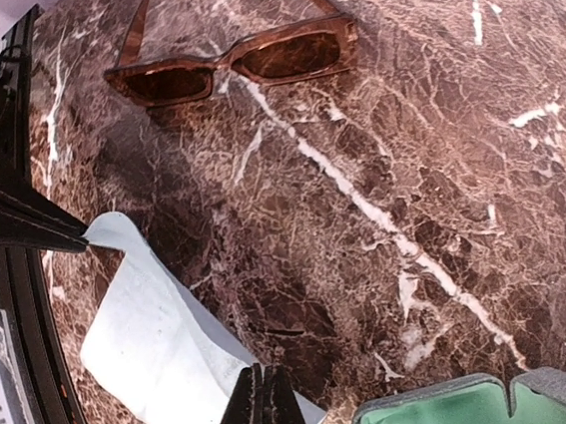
What distance separates pixel (44, 350) from the camera? Report lengths in mm.
Answer:
Approximately 182mm.
In three-dimensional space, how far apart are pixel (44, 350) and pixel (413, 121)? Report lengths in mm.
Answer:
Approximately 272mm.
Of pixel (459, 7) and pixel (74, 34), which sits deeper in the scene?
Answer:
Pixel (74, 34).
